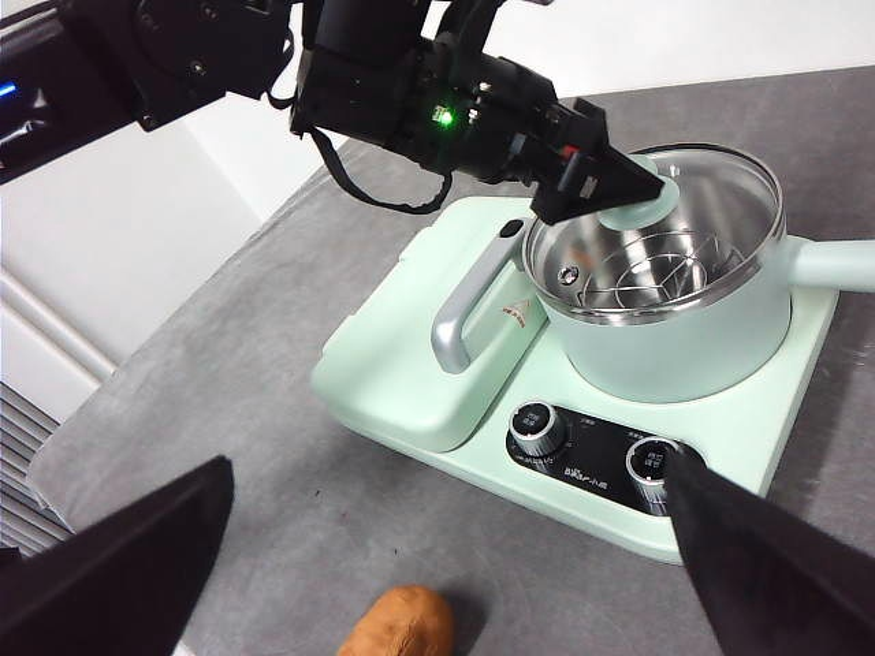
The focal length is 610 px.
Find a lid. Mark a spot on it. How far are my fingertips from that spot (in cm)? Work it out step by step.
Where the fingertips would meet: at (453, 474), depth ≈ 12.3 cm
Lid: at (603, 274), depth ≈ 39.7 cm
Ahead = object depth - fingertip depth = 39.7 - 12.3 = 27.4 cm
Right of the fingertips ≈ 9.9 cm
Down from the fingertips ≈ -6.3 cm
Total distance = sqrt(ahead^2 + right^2 + down^2) = sqrt(27.4^2 + 9.9^2 + (-6.3)^2) = 29.8 cm
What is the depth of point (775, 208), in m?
0.349
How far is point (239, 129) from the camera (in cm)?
138.6
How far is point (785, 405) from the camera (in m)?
0.363
